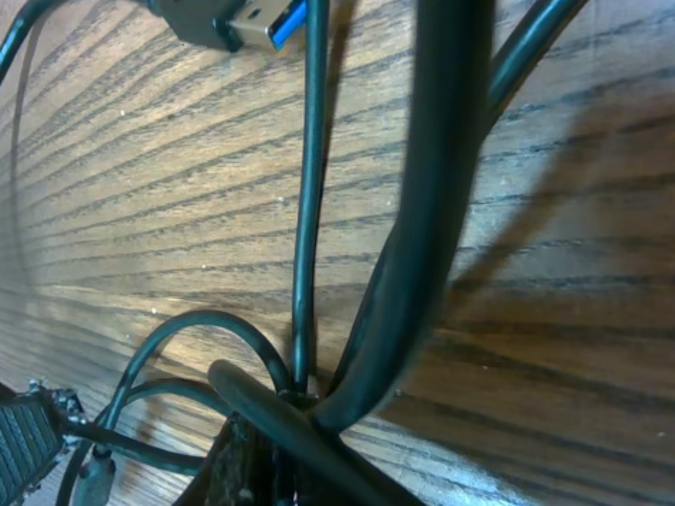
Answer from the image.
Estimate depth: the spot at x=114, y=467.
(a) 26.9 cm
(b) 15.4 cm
b
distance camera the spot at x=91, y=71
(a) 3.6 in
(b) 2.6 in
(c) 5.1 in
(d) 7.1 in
c
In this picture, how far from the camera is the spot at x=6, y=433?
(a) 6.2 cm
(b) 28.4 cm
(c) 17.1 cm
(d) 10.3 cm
d
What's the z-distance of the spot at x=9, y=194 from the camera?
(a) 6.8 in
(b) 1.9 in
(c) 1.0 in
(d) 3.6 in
a
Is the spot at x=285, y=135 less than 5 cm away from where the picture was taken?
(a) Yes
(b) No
b
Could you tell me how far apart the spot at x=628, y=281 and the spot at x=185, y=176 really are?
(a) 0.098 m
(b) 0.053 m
a
